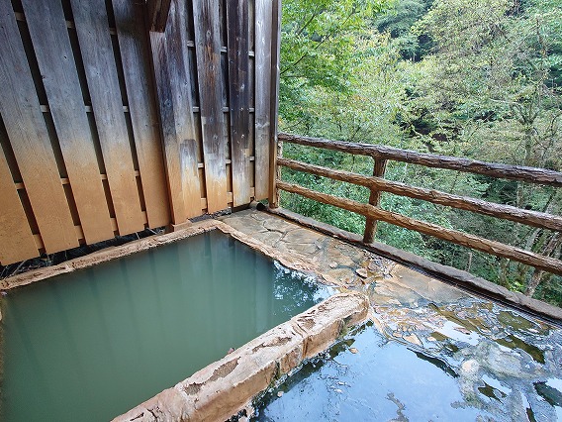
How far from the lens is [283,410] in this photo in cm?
159

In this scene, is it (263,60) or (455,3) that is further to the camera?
(455,3)

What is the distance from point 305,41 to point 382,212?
14.4 feet

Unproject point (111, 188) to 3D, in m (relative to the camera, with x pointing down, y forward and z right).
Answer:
(-0.22, 2.88, -1.70)

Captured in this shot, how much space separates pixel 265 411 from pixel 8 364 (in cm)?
163

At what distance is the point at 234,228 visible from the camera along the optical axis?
3.57 meters

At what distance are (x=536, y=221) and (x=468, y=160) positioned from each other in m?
0.70

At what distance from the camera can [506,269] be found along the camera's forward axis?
616 cm

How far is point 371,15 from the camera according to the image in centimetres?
550

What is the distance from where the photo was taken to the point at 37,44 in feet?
7.36

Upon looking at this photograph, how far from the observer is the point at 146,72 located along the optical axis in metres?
2.80

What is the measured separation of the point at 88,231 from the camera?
2839 millimetres

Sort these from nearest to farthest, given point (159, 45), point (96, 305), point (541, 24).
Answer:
point (96, 305), point (159, 45), point (541, 24)

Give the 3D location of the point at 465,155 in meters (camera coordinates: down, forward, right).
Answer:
(-1.46, 7.39, 4.82)

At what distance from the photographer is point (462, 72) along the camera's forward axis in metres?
6.66

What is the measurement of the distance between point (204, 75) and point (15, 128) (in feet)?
5.63

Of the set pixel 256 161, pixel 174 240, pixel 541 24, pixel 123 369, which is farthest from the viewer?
pixel 541 24

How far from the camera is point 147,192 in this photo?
10.3ft

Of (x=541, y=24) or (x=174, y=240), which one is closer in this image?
(x=174, y=240)

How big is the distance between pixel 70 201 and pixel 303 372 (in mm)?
2575

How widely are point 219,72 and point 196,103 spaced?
0.43 m

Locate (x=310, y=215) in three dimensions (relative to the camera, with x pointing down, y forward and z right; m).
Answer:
(0.09, 5.88, 0.60)

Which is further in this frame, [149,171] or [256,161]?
[256,161]
